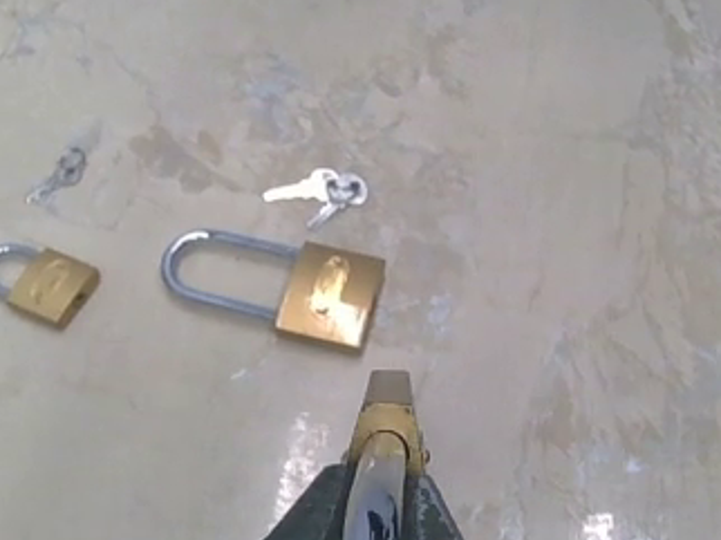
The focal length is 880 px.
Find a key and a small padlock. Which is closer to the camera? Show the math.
Key: pixel (314, 184), depth ≈ 50.5 cm
Small padlock: pixel (57, 283), depth ≈ 44.1 cm
Compare the depths: 44.1 < 50.5
Answer: small padlock
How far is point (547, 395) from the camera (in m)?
0.45
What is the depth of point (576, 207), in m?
0.52
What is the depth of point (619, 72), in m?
0.58
